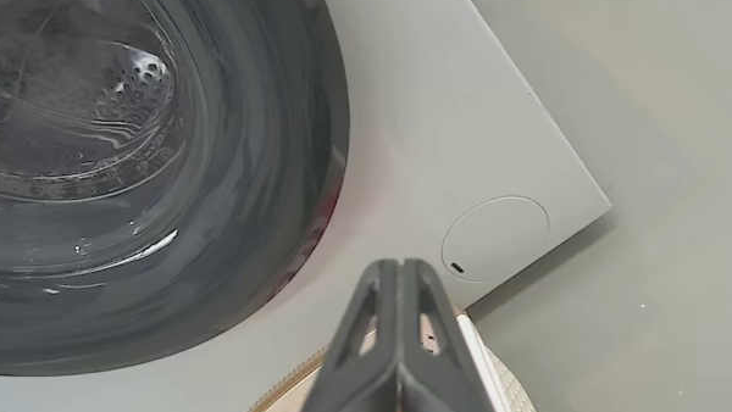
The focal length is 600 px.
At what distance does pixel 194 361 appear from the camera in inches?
23.42

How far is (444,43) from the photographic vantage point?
457 millimetres

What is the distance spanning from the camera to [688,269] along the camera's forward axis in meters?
0.50

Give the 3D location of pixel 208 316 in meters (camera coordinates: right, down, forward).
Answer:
(-0.134, 0.095, 0.523)

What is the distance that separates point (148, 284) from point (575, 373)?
1.251 ft

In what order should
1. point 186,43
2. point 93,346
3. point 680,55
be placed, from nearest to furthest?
point 186,43, point 93,346, point 680,55

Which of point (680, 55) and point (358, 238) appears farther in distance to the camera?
point (680, 55)

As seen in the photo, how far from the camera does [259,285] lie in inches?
20.07

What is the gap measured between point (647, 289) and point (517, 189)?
0.15 meters

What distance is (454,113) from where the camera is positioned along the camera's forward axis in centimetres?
48.8

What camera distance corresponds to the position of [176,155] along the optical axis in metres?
0.50

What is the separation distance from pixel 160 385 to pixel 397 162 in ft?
1.10

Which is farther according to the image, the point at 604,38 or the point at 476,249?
the point at 604,38

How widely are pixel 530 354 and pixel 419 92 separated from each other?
0.28 meters

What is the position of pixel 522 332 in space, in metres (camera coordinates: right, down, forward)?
(0.160, 0.128, 0.591)

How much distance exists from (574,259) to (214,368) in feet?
1.25

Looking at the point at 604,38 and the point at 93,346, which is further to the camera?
the point at 604,38

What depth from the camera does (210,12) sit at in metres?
0.41

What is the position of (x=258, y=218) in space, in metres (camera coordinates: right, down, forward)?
(-0.084, 0.010, 0.484)

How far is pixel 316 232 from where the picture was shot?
0.49 meters

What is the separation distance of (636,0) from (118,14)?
0.65 meters

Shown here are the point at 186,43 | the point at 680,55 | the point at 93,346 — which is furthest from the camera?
the point at 680,55

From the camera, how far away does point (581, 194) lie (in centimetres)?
55.3
